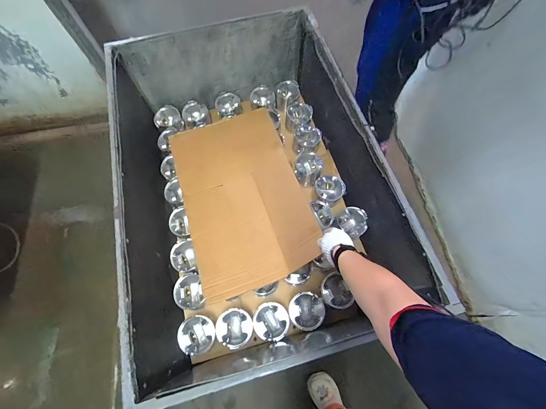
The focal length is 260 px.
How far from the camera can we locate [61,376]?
1.432 metres

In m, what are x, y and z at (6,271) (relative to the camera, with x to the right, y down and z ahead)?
(-1.375, 0.348, 1.350)

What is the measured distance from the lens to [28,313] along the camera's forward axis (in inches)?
55.13

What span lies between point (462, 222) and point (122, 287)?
1.334m

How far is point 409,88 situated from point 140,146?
4.188ft

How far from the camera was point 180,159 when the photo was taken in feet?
3.439

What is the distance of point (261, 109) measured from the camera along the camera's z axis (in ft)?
3.731

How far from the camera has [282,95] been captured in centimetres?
124.3

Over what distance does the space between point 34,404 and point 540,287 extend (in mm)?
2362

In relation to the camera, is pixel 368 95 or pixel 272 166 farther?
pixel 368 95

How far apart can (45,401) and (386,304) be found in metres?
1.899

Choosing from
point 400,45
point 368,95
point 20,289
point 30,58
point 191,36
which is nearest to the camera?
point 400,45

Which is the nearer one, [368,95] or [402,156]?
[368,95]

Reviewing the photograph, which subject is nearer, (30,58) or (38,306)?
(30,58)

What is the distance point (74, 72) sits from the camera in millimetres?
1327

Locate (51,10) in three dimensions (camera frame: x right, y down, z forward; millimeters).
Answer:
(-912, -799, 1092)

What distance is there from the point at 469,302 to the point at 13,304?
226.9 centimetres

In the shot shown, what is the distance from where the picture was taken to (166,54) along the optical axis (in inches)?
39.27

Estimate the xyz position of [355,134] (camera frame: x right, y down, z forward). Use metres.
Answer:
(0.258, -0.221, 0.818)

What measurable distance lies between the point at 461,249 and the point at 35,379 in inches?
88.24

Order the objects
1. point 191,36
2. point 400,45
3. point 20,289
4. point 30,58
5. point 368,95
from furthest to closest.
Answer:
point 20,289 → point 30,58 → point 368,95 → point 191,36 → point 400,45

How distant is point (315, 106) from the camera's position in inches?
45.47

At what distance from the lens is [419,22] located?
717 millimetres
